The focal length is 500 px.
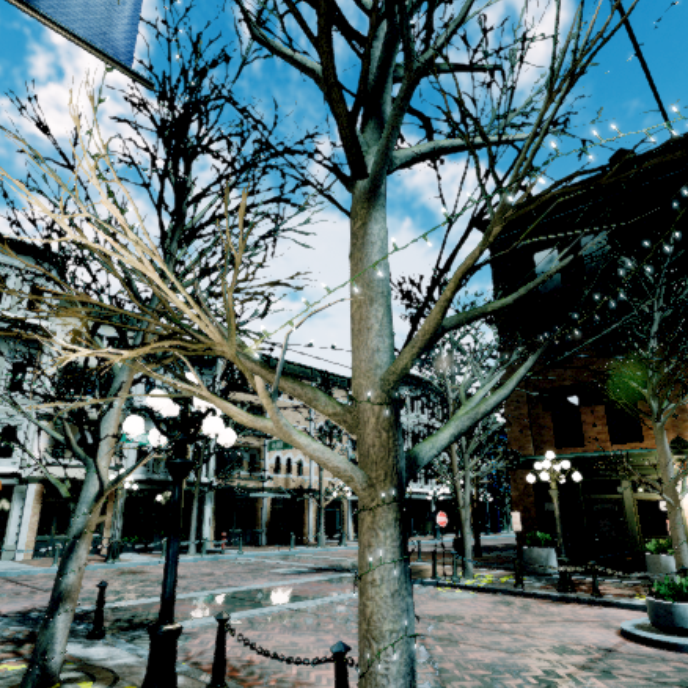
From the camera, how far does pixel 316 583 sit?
1552 centimetres

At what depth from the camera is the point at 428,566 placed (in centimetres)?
1948

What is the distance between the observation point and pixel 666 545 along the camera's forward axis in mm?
14846

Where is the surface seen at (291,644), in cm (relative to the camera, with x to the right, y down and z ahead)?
(-91, 517, 850)

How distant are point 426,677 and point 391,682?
516cm

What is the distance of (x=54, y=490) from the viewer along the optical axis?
2249 centimetres

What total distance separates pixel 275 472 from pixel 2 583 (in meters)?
18.4

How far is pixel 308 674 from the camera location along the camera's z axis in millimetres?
6961

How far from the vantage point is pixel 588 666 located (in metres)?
7.44

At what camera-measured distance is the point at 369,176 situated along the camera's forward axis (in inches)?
138

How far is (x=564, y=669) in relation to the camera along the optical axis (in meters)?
7.28

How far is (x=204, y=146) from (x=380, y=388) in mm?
6152

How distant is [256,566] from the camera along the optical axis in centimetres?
2018

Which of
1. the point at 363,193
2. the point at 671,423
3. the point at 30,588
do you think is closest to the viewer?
the point at 363,193

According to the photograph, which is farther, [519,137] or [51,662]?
[51,662]

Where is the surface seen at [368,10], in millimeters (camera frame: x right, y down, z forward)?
(205, -2874, 4404)

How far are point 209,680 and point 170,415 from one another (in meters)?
3.36

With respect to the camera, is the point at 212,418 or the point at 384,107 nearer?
the point at 384,107

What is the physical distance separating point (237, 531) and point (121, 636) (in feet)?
70.3

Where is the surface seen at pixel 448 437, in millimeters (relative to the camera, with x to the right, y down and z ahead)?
(677, 615, 3275)

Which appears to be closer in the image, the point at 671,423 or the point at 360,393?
the point at 360,393

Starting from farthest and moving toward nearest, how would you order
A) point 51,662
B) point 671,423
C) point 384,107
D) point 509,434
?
point 509,434, point 671,423, point 51,662, point 384,107

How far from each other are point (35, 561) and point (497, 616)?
740 inches
